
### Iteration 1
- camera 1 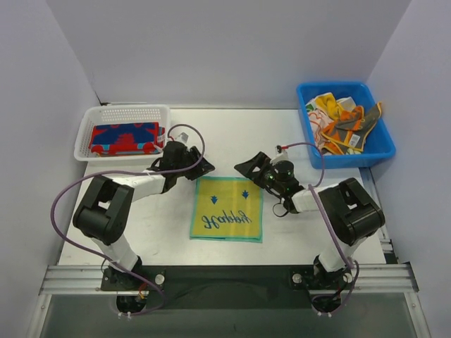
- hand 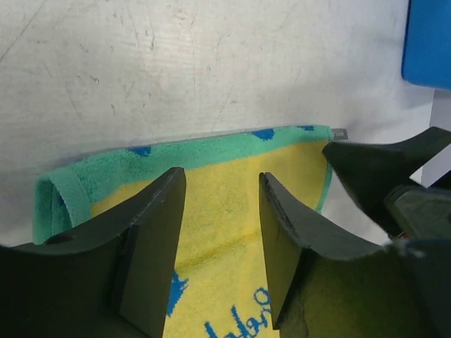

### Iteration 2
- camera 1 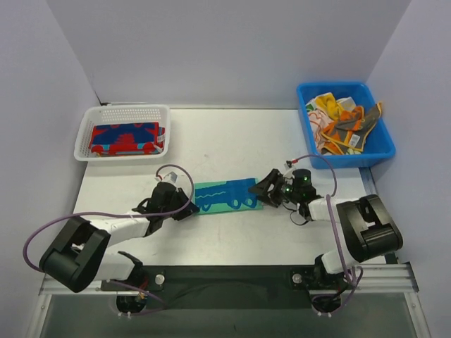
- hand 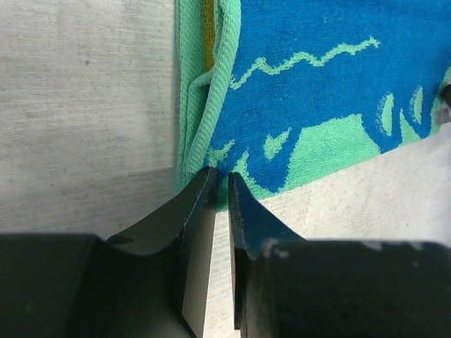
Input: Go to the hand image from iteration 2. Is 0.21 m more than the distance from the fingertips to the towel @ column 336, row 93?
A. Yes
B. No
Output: A
